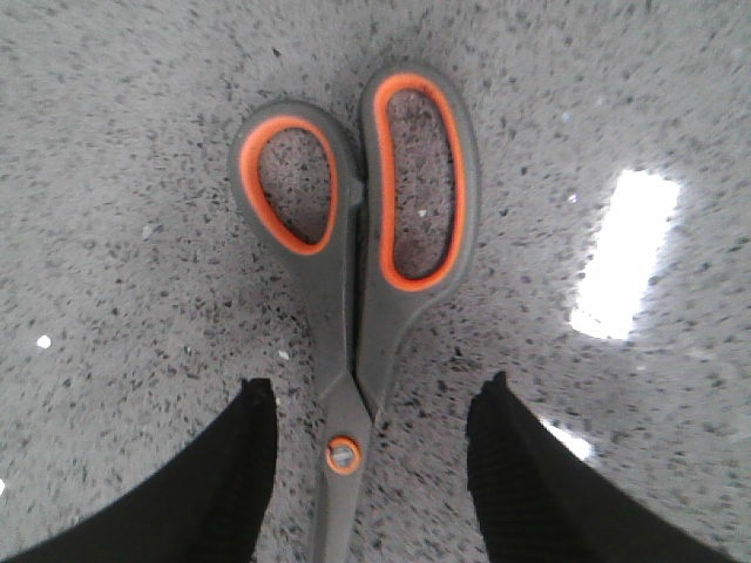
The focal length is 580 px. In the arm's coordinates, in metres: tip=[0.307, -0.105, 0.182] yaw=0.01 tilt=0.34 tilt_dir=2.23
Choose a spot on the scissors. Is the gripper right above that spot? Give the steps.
Scissors: at (360, 316)
Going straight down, the gripper lands at: (414, 345)
Offset right in the image ~ -0.016 m
Offset up in the image ~ 0.010 m
Image right, in the arm's axes = (cos(yaw), sin(yaw)) = (cos(0.01), sin(0.01)) = (1.000, 0.010)
Image up, in the arm's axes = (-sin(yaw), cos(yaw)) = (-0.010, 1.000)
Move = offset right * image right + offset up * image up = -0.016 * (1.000, 0.010) + 0.010 * (-0.010, 1.000) = (-0.016, 0.010) m
Goal = tip + move = (0.307, -0.105) + (-0.016, 0.010) = (0.291, -0.095) m
Length of the move = sqrt((-0.016)**2 + 0.010**2) = 0.019 m
Lined up (within 0.02 m)? 0.019 < 0.02, so yes
